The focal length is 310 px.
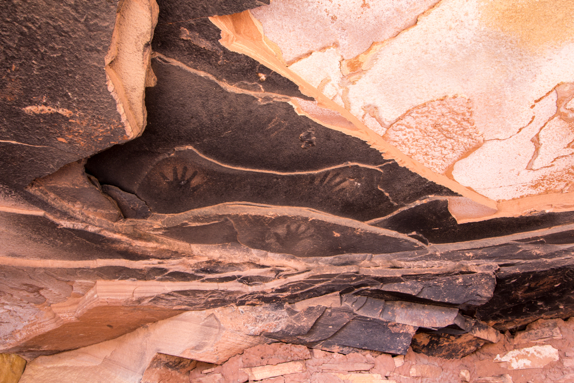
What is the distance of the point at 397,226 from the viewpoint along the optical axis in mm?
1486

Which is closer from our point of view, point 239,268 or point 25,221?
point 25,221

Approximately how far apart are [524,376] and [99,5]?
325 cm

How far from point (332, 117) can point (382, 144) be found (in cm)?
23

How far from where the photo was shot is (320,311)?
2043 millimetres

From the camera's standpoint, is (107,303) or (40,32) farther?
(107,303)

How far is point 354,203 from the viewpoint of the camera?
1402 millimetres

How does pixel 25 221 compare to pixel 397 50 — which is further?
pixel 25 221

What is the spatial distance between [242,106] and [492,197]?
1.12 meters

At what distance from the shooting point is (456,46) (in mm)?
935

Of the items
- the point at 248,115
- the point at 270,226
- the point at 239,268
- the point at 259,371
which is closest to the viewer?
the point at 248,115

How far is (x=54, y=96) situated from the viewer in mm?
825

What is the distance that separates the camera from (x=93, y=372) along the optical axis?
2.06m

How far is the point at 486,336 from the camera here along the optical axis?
7.47ft

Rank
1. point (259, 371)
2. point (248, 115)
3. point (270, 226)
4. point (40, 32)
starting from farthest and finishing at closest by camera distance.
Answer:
point (259, 371) → point (270, 226) → point (248, 115) → point (40, 32)

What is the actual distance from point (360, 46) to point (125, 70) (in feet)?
2.24

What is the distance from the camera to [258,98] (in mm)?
1038

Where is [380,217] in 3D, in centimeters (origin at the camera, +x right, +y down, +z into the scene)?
(43, 12, 146)

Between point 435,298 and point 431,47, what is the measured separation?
1.54 metres

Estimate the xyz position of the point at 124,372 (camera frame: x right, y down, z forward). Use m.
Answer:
(-1.05, 1.17, 2.03)

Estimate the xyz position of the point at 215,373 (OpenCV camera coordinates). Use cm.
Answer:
(-48, 123, 211)

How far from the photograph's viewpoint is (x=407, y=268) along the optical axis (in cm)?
176

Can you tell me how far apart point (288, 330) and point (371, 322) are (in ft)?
1.82
